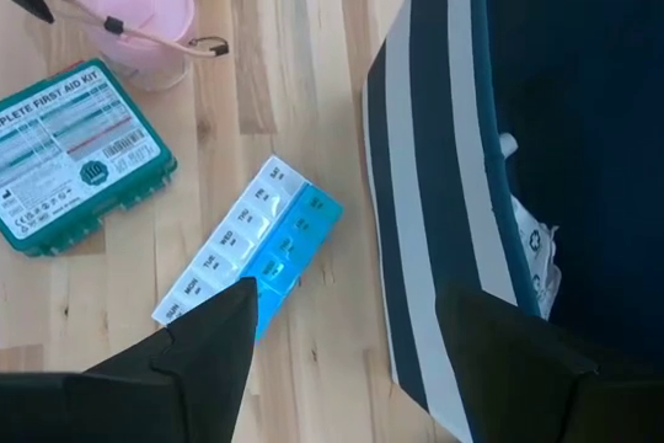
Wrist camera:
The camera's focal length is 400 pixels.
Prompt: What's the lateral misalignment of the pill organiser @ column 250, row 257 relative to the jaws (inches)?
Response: 2.6 to the left

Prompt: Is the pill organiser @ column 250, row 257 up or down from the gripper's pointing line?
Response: down

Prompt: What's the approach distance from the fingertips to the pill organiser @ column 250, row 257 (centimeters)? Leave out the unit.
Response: 24.3

